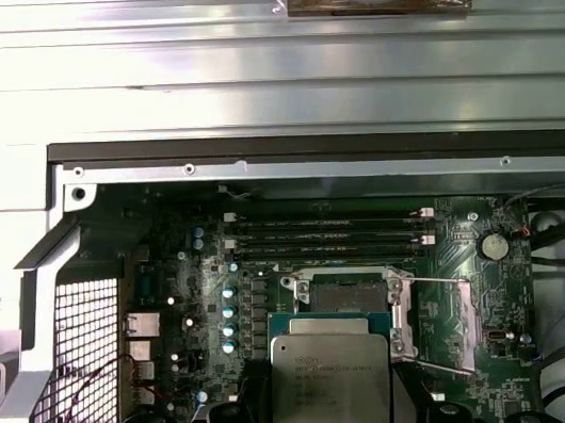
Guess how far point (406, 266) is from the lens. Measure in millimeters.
322 mm
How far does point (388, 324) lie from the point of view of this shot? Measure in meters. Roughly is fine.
0.15 m
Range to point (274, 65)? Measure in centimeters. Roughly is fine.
36 cm
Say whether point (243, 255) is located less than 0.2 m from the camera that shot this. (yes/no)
no
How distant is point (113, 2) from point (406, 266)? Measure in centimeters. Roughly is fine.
34 cm
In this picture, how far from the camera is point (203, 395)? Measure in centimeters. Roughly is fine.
32 cm
